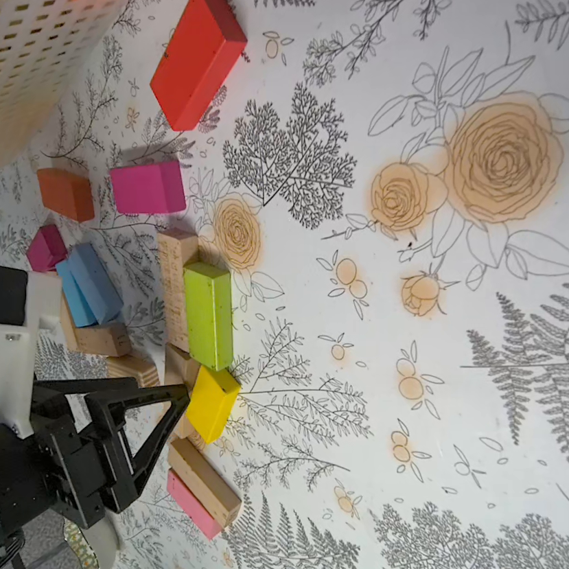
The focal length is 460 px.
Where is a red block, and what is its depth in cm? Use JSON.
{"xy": [208, 41], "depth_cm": 22.0}
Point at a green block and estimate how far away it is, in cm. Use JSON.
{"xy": [208, 287], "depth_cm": 28.1}
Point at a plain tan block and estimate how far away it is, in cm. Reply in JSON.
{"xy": [194, 470], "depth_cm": 37.2}
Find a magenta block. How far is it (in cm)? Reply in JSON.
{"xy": [149, 187], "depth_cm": 28.9}
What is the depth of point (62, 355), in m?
0.526
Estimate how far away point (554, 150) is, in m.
0.155
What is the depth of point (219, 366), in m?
0.304
